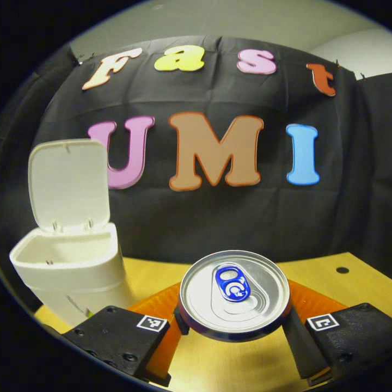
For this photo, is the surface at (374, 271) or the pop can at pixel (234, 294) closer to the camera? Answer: I'd say the pop can at pixel (234, 294).
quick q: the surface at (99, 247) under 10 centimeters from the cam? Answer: Nope
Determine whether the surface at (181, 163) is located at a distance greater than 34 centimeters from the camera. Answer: Yep
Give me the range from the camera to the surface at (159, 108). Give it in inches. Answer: Somewhere near 23 inches.
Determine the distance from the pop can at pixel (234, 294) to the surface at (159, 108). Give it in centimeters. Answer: Just about 68 centimeters.
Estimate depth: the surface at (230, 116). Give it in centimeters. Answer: Maybe 56 centimeters.
